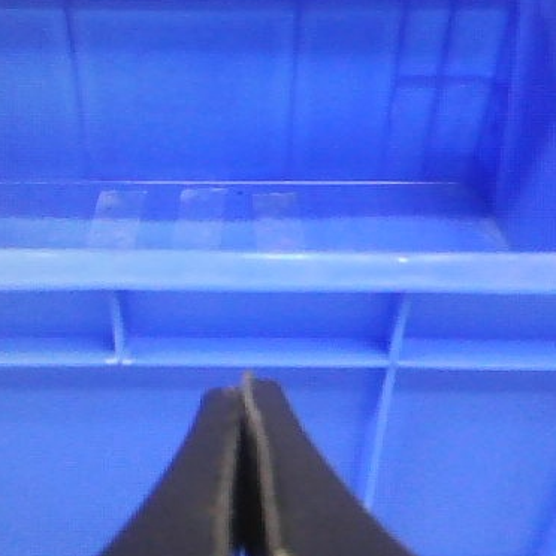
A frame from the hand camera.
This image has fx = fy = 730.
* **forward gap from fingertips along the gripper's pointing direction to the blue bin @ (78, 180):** 362 millimetres
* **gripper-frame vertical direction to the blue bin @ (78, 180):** down
